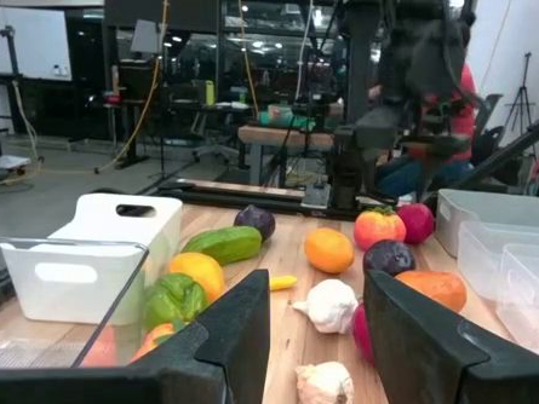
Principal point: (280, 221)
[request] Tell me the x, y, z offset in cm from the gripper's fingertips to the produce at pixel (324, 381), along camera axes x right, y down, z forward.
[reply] (2.2, 10.1, 18.7)
